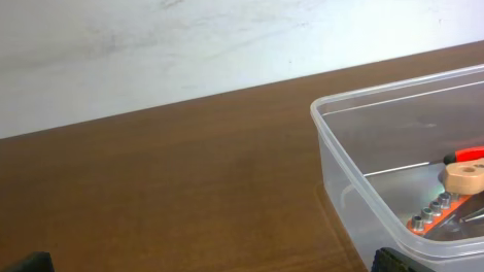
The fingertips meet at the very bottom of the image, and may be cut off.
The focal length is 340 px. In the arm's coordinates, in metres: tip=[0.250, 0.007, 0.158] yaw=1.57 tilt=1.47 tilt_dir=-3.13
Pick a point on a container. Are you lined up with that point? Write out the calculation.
Container: pixel (391, 126)
Where the gripper would land if lowered vertically: below the picture
Offset right in the picture ≈ 0.160 m
Offset up in the picture ≈ 0.230 m
Picture right, in the arm's axes = (cos(yaw), sin(yaw)) = (cos(1.57), sin(1.57)) = (0.001, 1.000)
Picture up, in the arm's axes = (-sin(yaw), cos(yaw)) = (-1.000, 0.001)
Move = offset right * picture right + offset up * picture up = 0.160 * (0.001, 1.000) + 0.230 * (-1.000, 0.001) = (-0.230, 0.160) m
Goal = tip + move = (0.250, 0.007) + (-0.230, 0.160) = (0.020, 0.167) m
Distance to move = sqrt((-0.230)^2 + 0.160^2) = 0.280 m
Lined up (within 0.02 m)? 0.280 >= 0.02, so no
